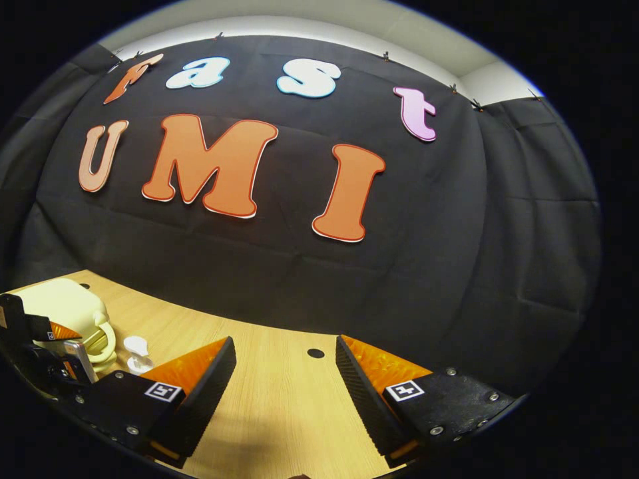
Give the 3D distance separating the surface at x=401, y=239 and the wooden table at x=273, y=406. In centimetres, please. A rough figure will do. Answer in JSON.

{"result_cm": 56}

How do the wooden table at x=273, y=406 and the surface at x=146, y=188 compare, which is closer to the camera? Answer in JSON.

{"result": "wooden table at x=273, y=406"}

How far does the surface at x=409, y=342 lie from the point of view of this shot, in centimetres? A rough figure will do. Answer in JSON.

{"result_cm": 66}

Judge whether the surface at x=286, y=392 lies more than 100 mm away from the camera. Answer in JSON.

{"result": true}

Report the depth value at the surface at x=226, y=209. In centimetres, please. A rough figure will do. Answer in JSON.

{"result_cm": 50}

